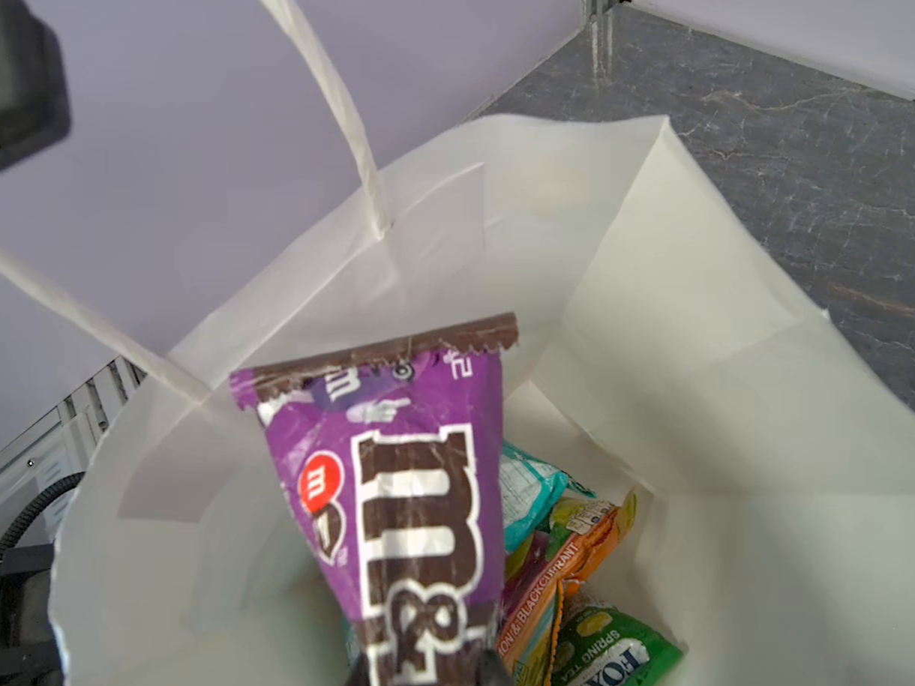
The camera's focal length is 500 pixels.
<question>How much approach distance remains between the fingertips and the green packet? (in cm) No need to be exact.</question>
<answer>About 10 cm.</answer>
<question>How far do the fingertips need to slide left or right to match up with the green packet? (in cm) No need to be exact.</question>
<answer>9 cm to the right.</answer>
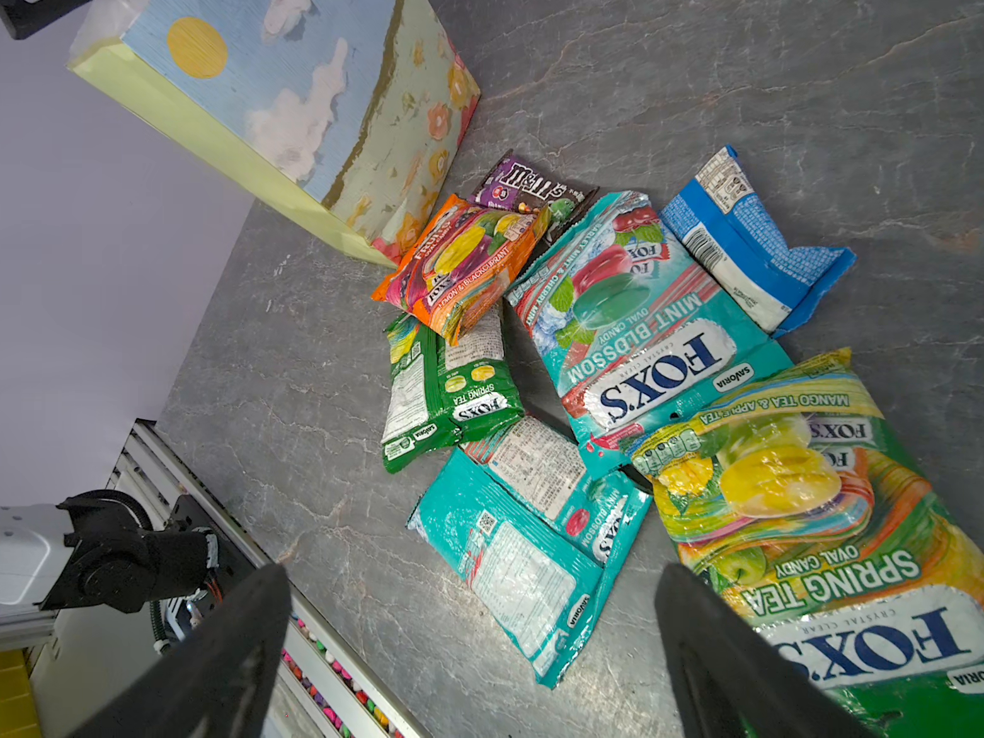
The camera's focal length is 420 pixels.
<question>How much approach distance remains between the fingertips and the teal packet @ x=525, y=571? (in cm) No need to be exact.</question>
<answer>About 12 cm.</answer>
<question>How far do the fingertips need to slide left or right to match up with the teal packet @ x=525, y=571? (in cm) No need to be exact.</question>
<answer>4 cm to the right.</answer>
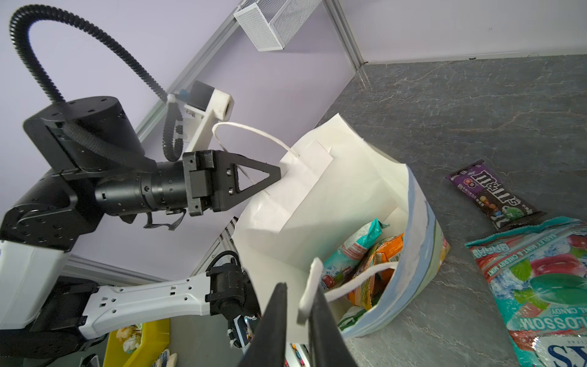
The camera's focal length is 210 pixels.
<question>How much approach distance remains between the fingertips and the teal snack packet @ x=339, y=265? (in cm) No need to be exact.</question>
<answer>About 17 cm.</answer>
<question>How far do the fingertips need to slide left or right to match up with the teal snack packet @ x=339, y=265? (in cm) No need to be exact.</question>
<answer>7 cm to the right.</answer>
